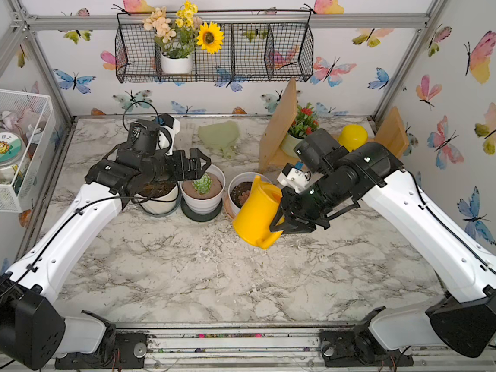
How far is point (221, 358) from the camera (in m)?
0.745
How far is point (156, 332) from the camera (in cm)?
78.3
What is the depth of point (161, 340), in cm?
77.1
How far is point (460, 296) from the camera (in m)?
0.422
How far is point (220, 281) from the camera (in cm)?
85.7
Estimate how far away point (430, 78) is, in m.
0.991
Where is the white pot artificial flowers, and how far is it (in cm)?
(178, 31), 86.4 cm
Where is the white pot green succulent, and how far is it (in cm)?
(204, 195), 92.1 cm
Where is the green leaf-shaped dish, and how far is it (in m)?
(223, 136), 1.189 m
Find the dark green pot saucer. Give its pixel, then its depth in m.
(195, 216), 0.959 m
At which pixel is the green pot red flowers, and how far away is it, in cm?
(306, 121), 95.8 cm
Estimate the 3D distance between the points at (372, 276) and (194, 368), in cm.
51.1
